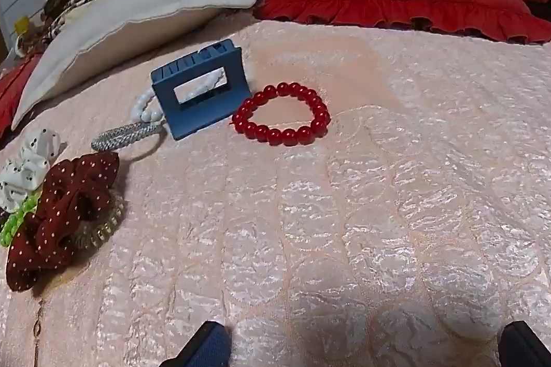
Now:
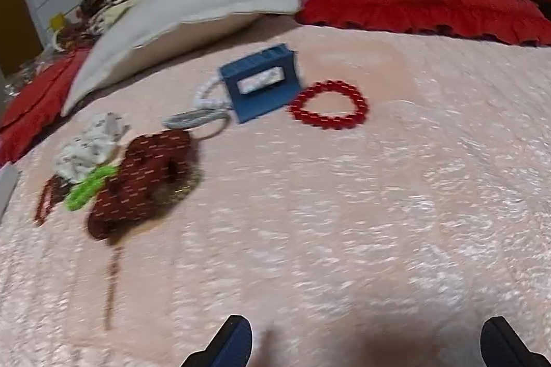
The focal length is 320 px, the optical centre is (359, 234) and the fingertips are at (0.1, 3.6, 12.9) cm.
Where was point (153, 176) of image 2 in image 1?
[66, 217]
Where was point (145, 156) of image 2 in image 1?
[62, 189]
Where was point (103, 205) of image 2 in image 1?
[17, 253]
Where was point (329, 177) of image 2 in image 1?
[275, 214]
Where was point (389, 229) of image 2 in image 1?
[353, 292]
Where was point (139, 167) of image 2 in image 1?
[55, 203]
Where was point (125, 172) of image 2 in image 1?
[43, 208]
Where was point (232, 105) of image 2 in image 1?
[166, 118]
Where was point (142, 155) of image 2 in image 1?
[58, 187]
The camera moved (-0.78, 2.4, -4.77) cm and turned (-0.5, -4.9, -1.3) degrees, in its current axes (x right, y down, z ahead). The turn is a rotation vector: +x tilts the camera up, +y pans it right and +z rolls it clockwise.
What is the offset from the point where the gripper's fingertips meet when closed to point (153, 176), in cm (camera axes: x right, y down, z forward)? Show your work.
Same point in image 1: (66, 217)
Lens distortion: too large to triangulate
Depth by eye ≈ 16.7 cm
Right of the camera ≈ -12.8 cm
Down from the camera ≈ -3.7 cm
From the fingertips = (right, down, depth) - fingertips = (-12.8, -3.7, 16.7) - (0.1, 3.6, 12.9) = (-12.9, -7.3, 3.8) cm
Is that point where the fingertips would close? no
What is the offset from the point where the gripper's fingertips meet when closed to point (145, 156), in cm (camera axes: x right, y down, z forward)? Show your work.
Same point in image 1: (62, 189)
Lens distortion: too large to triangulate
Depth by eye ≈ 18.6 cm
Right of the camera ≈ -15.2 cm
Down from the camera ≈ -5.6 cm
From the fingertips = (right, down, depth) - fingertips = (-15.2, -5.6, 18.6) - (0.1, 3.6, 12.9) = (-15.3, -9.2, 5.7) cm
Is that point where the fingertips would close? no
